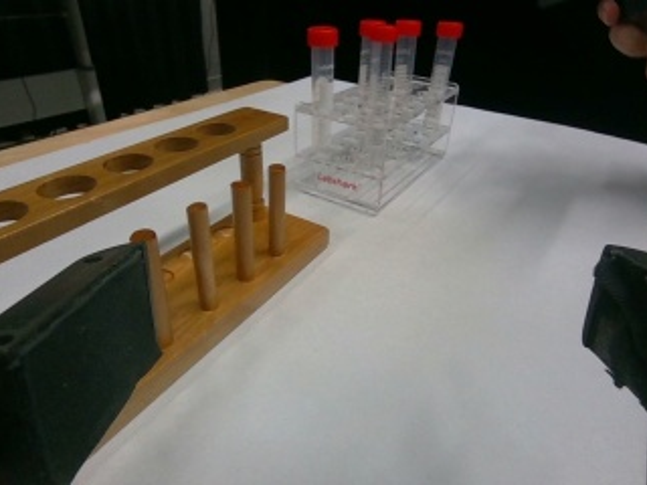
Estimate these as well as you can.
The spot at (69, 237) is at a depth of 30.5 cm.
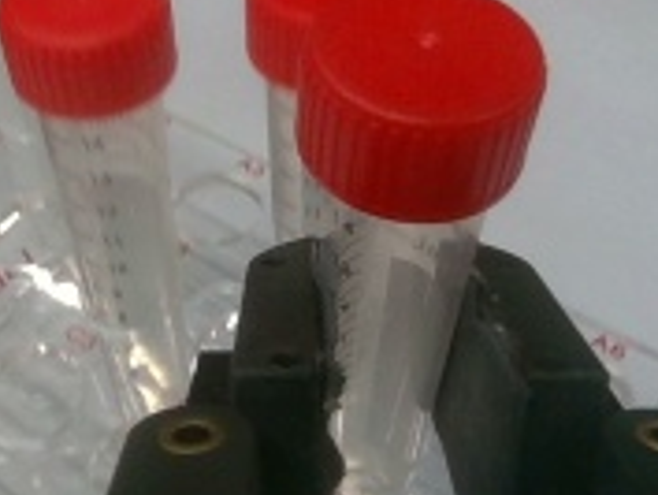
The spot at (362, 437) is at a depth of 8.9 cm.
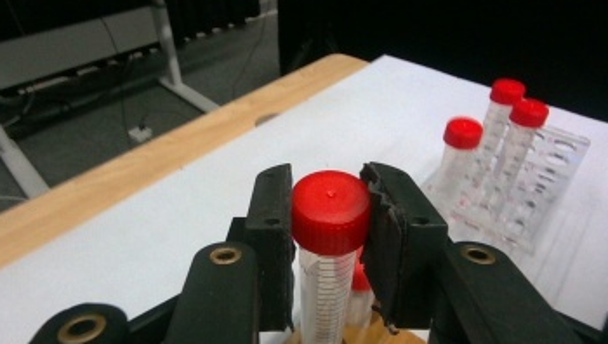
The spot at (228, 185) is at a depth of 37.6 cm.
